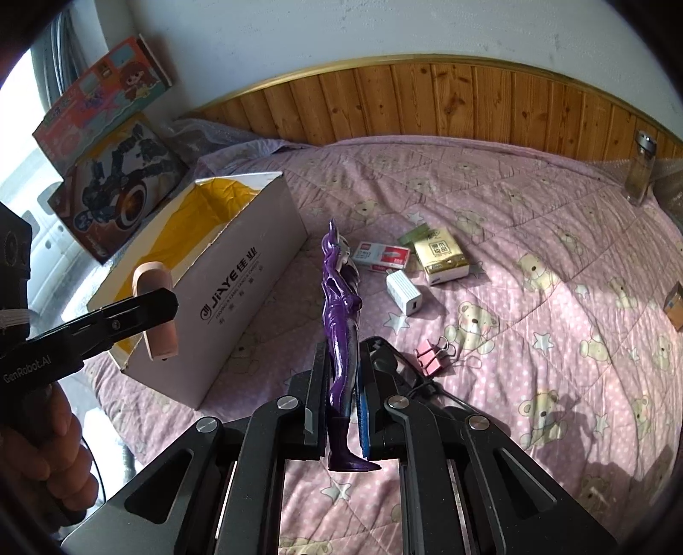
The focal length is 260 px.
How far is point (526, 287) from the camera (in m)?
0.263
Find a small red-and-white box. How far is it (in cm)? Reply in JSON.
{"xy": [378, 257], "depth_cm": 33.1}
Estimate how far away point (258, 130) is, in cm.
69.6
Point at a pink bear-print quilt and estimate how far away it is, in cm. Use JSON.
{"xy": [558, 326], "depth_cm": 22.3}
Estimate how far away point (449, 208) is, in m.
0.390
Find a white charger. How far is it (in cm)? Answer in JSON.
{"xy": [401, 290], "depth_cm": 27.8}
